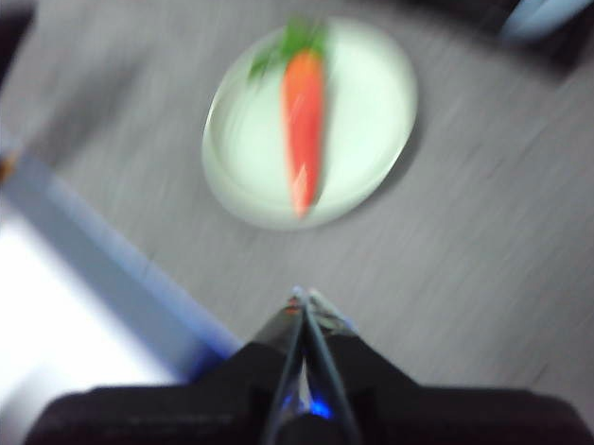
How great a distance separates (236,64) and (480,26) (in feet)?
0.834

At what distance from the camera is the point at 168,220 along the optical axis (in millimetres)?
422

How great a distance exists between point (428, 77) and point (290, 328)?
38.2 cm

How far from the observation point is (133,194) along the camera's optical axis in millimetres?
442

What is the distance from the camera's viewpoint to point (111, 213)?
1.438 ft

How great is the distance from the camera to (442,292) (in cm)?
34.2

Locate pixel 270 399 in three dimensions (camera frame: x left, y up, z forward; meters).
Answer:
(0.005, -0.030, 0.073)

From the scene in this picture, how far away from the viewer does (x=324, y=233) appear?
1.258 ft

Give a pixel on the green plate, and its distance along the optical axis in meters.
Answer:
(374, 119), 0.412 meters

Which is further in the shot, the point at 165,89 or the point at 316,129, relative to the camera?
the point at 165,89

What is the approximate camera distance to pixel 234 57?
0.485 meters

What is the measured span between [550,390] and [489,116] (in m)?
0.235

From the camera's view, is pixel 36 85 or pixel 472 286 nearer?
pixel 472 286

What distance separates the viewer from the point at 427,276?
0.350 meters

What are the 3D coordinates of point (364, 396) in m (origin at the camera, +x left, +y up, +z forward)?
(-0.010, -0.027, 0.066)

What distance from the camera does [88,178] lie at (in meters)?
0.461

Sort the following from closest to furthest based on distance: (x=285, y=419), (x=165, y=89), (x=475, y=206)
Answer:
1. (x=285, y=419)
2. (x=475, y=206)
3. (x=165, y=89)
